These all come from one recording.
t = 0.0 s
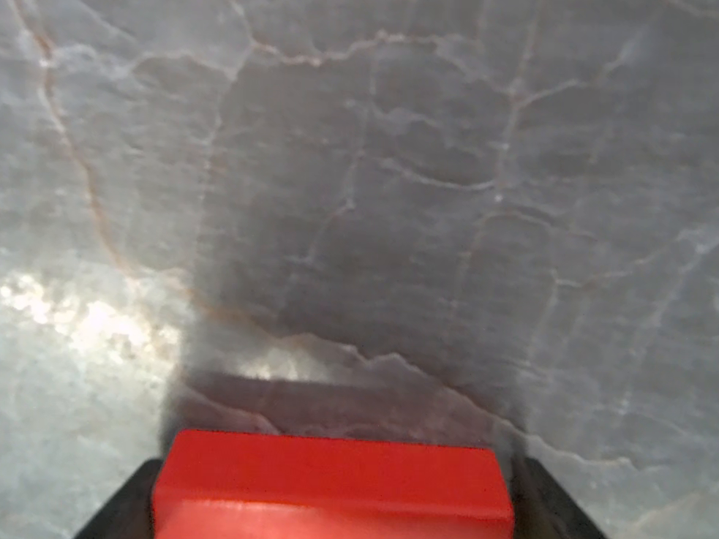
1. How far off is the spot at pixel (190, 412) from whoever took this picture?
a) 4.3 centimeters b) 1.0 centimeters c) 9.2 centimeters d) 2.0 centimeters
c)
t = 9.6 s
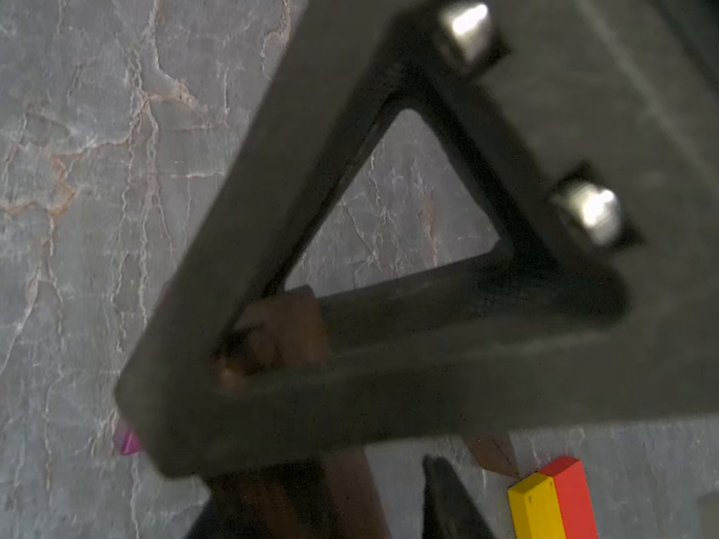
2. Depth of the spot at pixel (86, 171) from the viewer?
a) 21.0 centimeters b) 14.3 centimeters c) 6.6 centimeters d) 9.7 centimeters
a)
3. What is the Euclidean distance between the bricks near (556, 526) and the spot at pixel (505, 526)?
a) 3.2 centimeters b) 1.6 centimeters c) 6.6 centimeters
a)
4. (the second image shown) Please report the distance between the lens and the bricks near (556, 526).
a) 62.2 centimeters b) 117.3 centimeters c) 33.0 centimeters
c)
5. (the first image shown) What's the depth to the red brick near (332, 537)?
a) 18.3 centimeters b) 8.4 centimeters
b)
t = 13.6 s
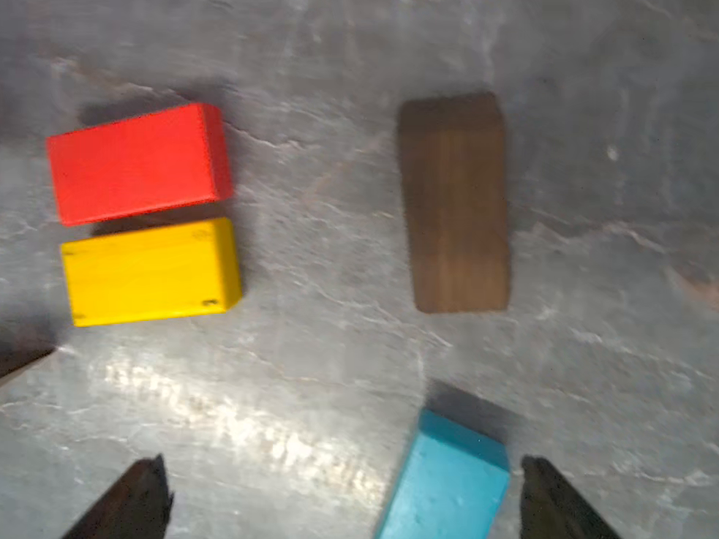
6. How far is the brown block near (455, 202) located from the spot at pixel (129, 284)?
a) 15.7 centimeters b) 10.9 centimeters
b)
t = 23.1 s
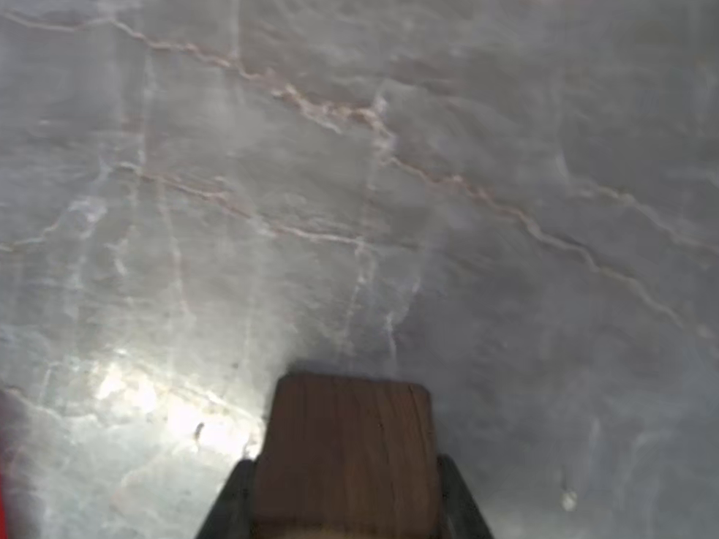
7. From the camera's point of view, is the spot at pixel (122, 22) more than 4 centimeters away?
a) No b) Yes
b)
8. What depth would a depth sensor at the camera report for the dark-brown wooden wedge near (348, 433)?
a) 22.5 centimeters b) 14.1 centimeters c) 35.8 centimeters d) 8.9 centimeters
d)
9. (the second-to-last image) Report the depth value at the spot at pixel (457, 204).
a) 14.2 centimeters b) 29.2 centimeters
a)
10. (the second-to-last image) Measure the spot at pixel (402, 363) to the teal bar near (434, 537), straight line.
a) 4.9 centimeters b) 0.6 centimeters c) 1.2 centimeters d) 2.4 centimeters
a)
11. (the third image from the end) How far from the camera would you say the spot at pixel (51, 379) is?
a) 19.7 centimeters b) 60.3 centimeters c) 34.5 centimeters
a)
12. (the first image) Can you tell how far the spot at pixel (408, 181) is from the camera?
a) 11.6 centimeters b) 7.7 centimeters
b)
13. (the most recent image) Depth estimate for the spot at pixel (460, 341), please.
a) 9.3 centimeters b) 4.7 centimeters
a)
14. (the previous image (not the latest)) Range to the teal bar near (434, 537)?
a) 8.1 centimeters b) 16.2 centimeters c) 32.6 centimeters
b)
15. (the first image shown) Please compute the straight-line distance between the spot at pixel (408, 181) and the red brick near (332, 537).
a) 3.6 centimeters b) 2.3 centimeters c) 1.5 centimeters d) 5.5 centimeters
d)
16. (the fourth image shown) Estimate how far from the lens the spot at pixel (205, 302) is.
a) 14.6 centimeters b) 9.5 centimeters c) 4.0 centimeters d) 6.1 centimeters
b)
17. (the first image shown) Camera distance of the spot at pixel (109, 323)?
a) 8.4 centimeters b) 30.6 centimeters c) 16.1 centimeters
a)
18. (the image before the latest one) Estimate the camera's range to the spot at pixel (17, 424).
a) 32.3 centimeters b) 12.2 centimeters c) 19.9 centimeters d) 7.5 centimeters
c)
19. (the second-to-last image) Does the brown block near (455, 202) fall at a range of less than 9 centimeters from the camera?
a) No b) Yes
a)
